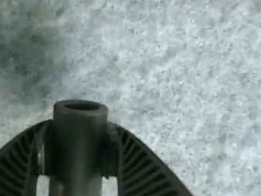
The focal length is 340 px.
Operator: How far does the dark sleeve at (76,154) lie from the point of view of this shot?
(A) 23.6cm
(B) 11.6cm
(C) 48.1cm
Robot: B
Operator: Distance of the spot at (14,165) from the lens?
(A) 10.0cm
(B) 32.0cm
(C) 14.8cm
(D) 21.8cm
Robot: A
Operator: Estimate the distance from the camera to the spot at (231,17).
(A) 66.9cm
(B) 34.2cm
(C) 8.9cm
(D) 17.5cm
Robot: D
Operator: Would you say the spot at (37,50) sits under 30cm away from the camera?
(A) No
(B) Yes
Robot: B
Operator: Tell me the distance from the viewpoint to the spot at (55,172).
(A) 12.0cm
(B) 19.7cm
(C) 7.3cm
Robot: A
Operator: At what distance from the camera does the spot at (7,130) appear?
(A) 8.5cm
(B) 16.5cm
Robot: B
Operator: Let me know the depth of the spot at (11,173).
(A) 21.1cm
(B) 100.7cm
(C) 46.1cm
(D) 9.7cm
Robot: D
